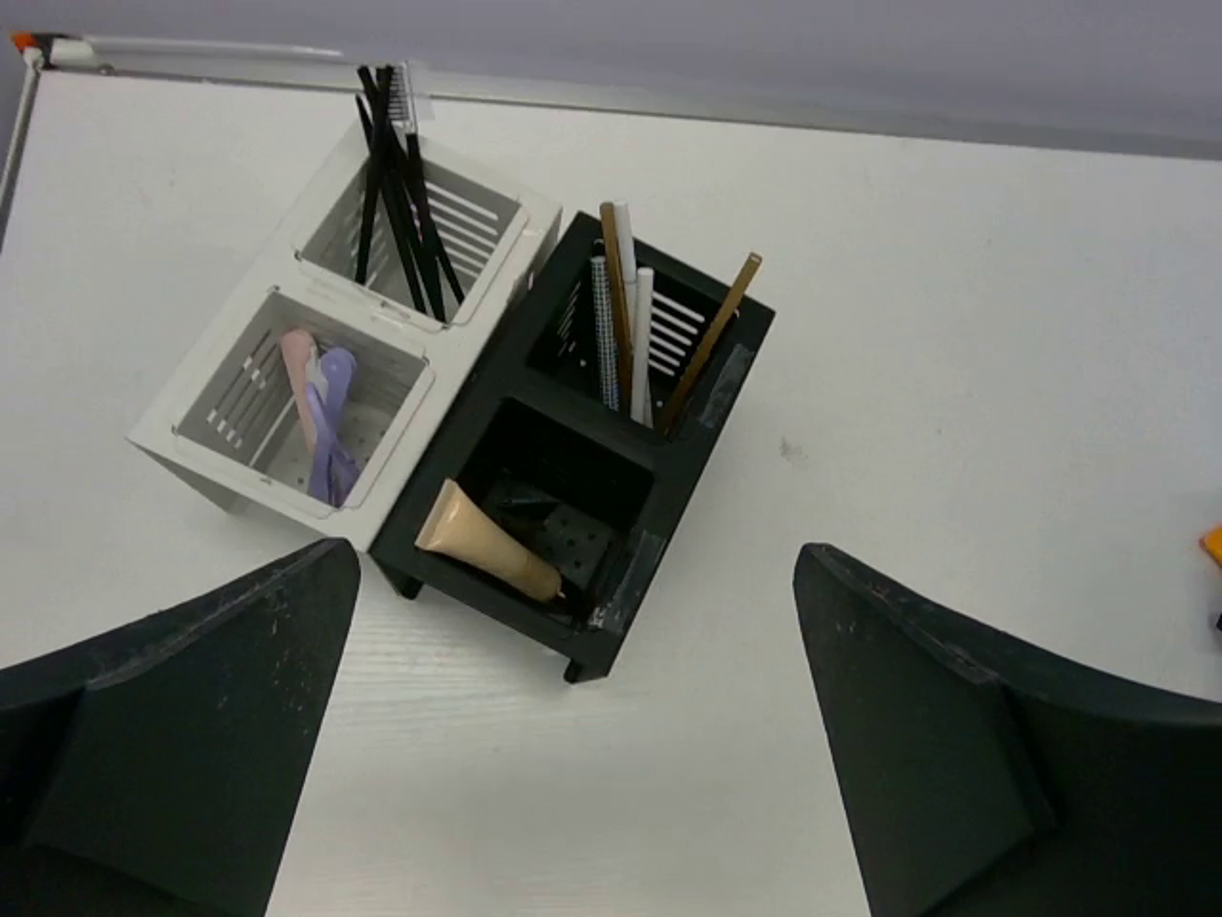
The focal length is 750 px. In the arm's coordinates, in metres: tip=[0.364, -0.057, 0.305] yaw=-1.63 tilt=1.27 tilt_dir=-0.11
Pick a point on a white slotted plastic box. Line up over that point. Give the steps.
White slotted plastic box: pixel (222, 428)
Going straight down, the gripper lands at: (512, 690)
Gap right in the image ≈ -0.139 m
Gap up in the image ≈ 0.101 m
Image right, in the arm's axes = (cos(yaw), sin(yaw)) = (cos(-1.63), sin(-1.63)) = (-0.059, -0.998)
Image up, in the arm's axes = (-sin(yaw), cos(yaw)) = (0.998, -0.059)
Move = gap right · image right + gap up · image up = -0.139 · (-0.059, -0.998) + 0.101 · (0.998, -0.059) = (0.109, 0.133) m
Target = tip + move = (0.364, -0.057) + (0.109, 0.133) = (0.473, 0.076) m
Distance to move = √(0.109² + 0.133²) = 0.172 m
Lined up before the move (within 0.02 m)? 0.172 ≥ 0.02, so no
